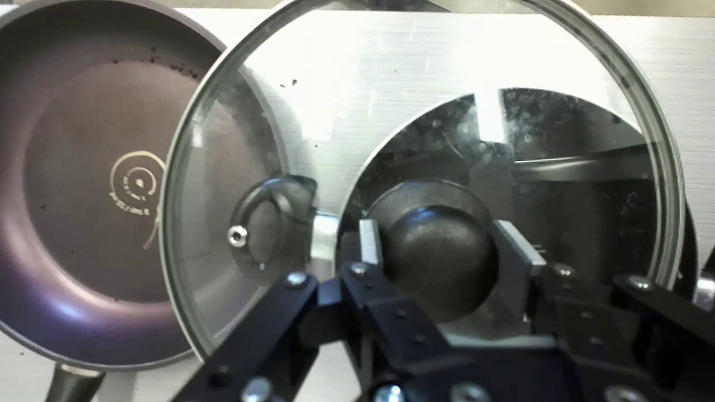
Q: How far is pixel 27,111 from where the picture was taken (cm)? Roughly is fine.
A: 38 cm.
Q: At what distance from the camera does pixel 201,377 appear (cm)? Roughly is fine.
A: 8 cm.
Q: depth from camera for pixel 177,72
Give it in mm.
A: 373 mm.
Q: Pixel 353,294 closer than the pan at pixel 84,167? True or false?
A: True.
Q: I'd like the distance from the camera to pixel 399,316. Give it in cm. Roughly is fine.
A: 10 cm.
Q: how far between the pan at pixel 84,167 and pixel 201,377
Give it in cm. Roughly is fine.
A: 39 cm.
